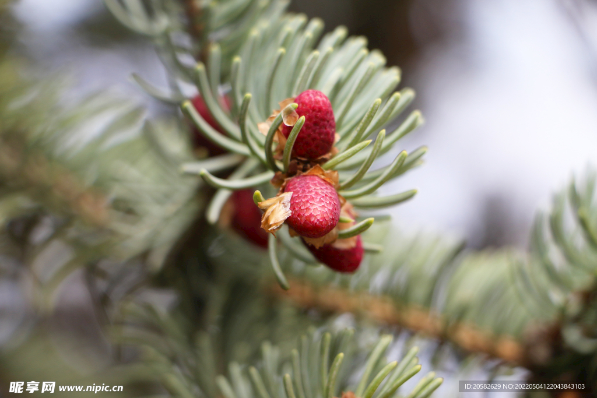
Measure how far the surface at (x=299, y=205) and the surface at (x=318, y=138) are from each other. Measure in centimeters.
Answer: ~1.7 centimeters
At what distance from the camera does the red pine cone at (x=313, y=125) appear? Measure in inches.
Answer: ~4.0 inches
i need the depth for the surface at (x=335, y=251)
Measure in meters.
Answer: ~0.104 meters
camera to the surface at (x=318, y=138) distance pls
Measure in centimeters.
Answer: ~10.4 centimeters
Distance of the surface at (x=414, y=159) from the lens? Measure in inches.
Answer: ~4.5 inches
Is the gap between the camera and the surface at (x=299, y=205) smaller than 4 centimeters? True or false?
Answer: false
